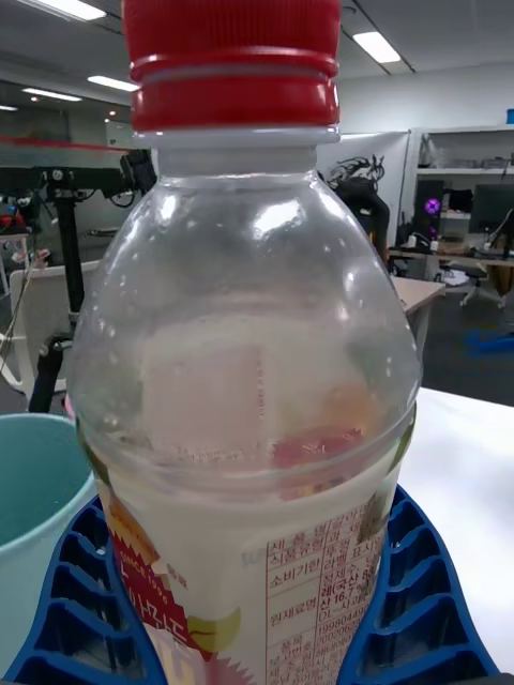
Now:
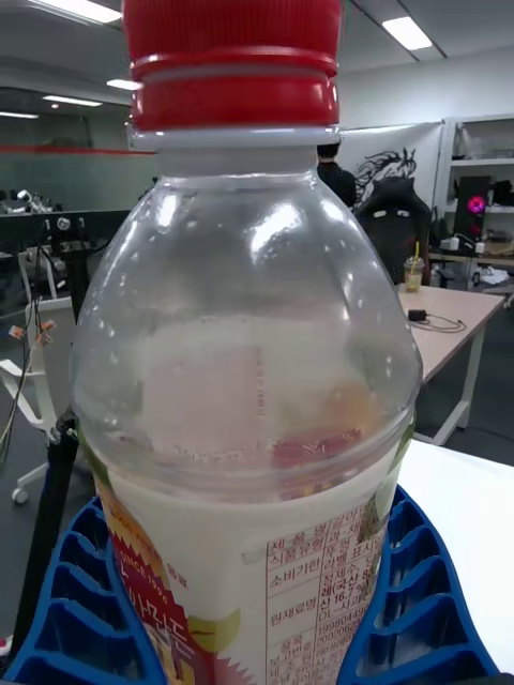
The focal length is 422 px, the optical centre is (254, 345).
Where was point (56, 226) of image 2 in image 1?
[51, 176]
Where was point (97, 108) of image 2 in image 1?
[77, 103]
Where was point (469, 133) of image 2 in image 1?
[434, 143]
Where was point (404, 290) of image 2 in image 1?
hidden
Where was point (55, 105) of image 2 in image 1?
[34, 98]
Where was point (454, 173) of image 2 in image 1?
[420, 181]
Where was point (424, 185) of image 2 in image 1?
[391, 189]
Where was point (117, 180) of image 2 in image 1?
hidden
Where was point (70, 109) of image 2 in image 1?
[49, 103]
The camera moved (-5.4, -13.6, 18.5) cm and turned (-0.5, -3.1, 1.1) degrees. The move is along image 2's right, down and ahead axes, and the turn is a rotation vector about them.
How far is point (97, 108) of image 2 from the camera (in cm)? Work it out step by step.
Match in image 1: (77, 103)
Lens distortion: small
Without the rotation = (77, 103) rotated by (0.5, 3.1, -1.1) degrees = (98, 106)
Parallax in y = 106 - 108 = -2 px, too small to triangulate
Depth ~ 668.6 cm
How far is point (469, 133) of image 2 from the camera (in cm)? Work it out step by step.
Match in image 1: (434, 143)
Lens distortion: small
Without the rotation = (434, 143) rotated by (0.5, 3.1, -1.1) degrees = (458, 130)
Parallax in x = 458 - 469 = -11 px
Pixels from centre = 458 - 254 = 204 px
Depth = (focal length * move right - pixels from centre * move ahead) / parallax = (422 * (-5.4) - 204 * 18.5) / (-11) = (-2278.8 - 3774) / (-11) = -6052.8 / (-11) = 550.3 cm
